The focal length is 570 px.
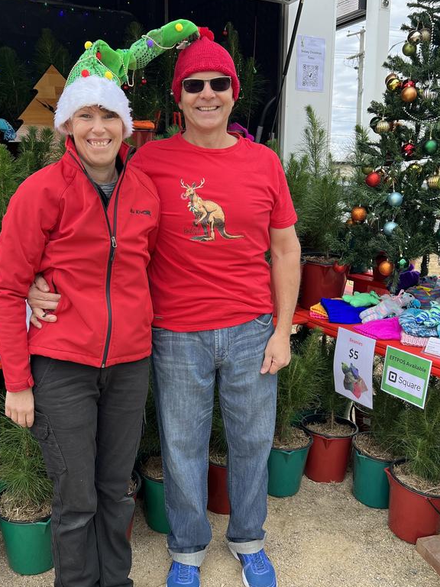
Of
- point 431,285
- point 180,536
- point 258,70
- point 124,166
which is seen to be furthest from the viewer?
point 258,70

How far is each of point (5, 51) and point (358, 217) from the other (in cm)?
206

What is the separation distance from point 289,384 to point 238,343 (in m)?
0.80

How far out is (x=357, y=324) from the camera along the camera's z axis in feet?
8.33

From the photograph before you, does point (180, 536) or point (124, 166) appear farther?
point (180, 536)

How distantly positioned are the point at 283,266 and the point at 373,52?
6.90 m

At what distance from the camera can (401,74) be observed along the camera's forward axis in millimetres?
2628

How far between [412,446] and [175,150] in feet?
5.18

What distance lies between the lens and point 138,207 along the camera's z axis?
5.19ft

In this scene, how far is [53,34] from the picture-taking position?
3.49m

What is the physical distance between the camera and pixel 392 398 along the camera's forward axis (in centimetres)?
273

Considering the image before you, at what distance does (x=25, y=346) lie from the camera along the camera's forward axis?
1473 mm

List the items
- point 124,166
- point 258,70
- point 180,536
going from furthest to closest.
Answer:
point 258,70 > point 180,536 > point 124,166

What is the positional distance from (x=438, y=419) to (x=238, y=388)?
104cm

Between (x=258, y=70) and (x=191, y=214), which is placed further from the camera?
(x=258, y=70)

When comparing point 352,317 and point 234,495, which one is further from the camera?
point 352,317

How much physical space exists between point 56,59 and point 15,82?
0.28m

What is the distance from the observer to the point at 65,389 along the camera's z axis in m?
1.50

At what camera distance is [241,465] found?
199cm

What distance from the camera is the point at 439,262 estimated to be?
2801mm

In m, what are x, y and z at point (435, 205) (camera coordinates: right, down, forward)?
(0.94, -0.38, 2.52)

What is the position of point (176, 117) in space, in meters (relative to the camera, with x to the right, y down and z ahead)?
(-0.23, -0.92, 2.94)

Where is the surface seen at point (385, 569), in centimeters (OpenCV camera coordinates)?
(64, 107, 222)
